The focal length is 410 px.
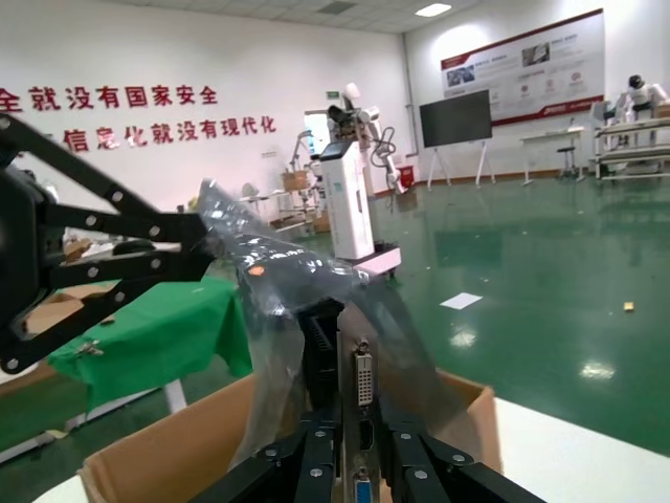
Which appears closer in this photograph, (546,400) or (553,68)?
(546,400)

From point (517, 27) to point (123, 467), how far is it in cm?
682.1

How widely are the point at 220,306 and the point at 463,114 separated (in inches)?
227.96

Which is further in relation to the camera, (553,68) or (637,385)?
(553,68)

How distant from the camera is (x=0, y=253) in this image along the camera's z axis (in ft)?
0.55

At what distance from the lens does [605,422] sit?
1.46 meters

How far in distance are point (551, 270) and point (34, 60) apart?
5.71 meters

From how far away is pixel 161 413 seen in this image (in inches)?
82.82

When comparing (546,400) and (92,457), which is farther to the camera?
(546,400)

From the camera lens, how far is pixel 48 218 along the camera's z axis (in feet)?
0.59

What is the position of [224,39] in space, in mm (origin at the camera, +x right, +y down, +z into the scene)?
(-1548, -2952, 5599)

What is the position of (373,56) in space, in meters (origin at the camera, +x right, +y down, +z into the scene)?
(0.599, -3.290, 6.787)

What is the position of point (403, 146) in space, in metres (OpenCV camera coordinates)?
(1.174, -1.909, 7.261)

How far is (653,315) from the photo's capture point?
2.08 metres

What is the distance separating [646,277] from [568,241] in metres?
0.92

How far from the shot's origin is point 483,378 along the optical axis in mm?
1835

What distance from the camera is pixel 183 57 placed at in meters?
5.34

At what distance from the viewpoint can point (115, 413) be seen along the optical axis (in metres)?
2.16

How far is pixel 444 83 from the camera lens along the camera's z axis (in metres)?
6.52

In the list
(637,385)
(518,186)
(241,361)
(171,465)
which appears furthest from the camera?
(518,186)

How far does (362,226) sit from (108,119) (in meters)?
3.83

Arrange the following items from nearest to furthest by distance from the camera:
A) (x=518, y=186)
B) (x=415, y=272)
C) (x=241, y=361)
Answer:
1. (x=241, y=361)
2. (x=415, y=272)
3. (x=518, y=186)

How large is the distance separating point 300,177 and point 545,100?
357.5cm
